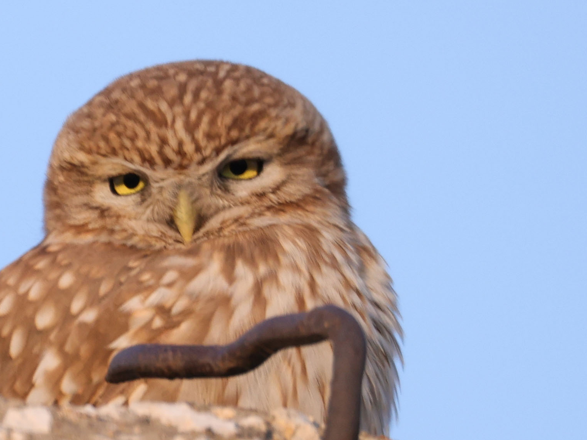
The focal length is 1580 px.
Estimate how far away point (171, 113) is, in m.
0.601
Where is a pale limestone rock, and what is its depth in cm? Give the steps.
Position in the image: (183, 417)
Opposite edges: (130, 405), (237, 430)
Size in pixels = √((237 - 130)² + (430 - 405)²) = 110 px
Physical size ≈ 2.8 cm
Depth = focal length × physical size / size in pixels = 1580 × 2.8 / 110 = 40.2 cm
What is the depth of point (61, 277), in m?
0.568
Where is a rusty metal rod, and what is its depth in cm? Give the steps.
Position in the image: (252, 358)
Opposite edges: (120, 351), (357, 410)
Size in pixels = √((357 - 120)² + (410 - 351)²) = 244 px
Physical size ≈ 5.8 cm
Depth = focal length × physical size / size in pixels = 1580 × 5.8 / 244 = 37.6 cm
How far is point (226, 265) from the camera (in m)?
0.564
